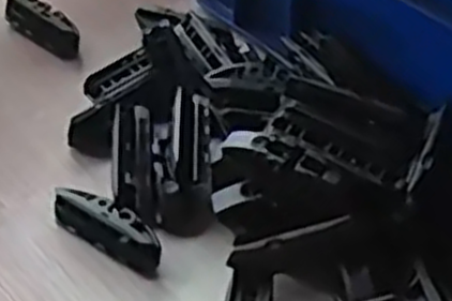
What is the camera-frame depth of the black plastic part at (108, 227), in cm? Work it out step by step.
Opposite edges: (55, 192), (160, 258)
Real size across the line of sight ≈ 6.8 cm
Size in the image = √((160 − 55)² + (258 − 192)²) = 124 px
Focal length ≈ 850 px
Depth = focal length × real size / size in the image = 850 × 6.8 / 124 = 46.6 cm
